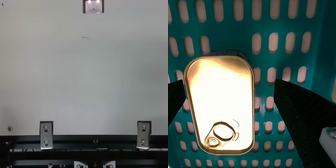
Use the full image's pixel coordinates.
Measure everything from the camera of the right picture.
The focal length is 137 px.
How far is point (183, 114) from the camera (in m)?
0.185
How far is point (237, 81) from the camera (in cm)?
10.9
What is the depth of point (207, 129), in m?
0.130
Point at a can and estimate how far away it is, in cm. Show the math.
Pixel: (221, 104)
Endpoints: (189, 106), (253, 104)
Span in the image = √((253 − 189)² + (106 − 104)²) = 64 px
Actual span ≈ 5.6 cm
Distance from the camera = focal length × actual span / span in the image = 137 × 5.6 / 64 = 12.0 cm
